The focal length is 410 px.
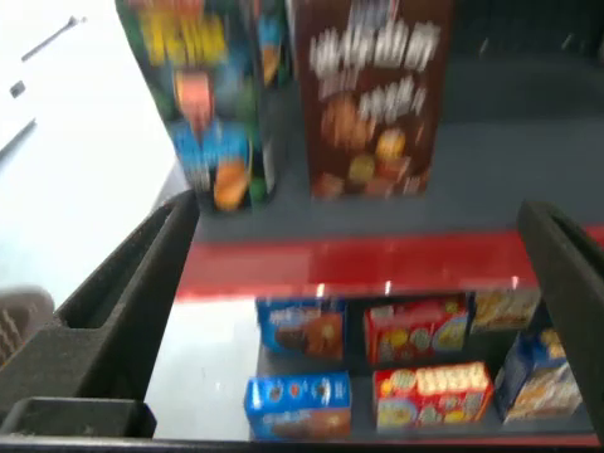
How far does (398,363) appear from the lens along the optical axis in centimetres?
65.4

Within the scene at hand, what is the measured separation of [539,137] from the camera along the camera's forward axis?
13.94 inches

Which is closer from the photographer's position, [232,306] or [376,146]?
[376,146]

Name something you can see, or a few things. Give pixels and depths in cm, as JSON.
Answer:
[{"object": "teal chip can", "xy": [205, 101], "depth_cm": 26.2}, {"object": "brown cookie box", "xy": [369, 95], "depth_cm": 25.6}]

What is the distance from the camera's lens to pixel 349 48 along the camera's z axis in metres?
0.238

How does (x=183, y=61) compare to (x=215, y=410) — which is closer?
(x=183, y=61)

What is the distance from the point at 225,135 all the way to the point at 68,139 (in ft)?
7.429

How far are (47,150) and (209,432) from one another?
1.730m

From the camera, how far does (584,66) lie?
44.4cm

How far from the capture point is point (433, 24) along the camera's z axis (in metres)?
0.223

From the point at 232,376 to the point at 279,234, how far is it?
1.039m

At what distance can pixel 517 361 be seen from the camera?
50.6cm

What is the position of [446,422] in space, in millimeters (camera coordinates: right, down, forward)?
(203, 276, 561)

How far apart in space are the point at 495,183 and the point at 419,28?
0.147 meters

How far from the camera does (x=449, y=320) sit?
0.603 metres

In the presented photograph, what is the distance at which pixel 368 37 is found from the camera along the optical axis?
9.13 inches

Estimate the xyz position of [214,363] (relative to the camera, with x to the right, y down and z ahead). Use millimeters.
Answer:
(-264, 416, 1257)

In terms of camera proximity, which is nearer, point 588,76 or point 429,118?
point 429,118
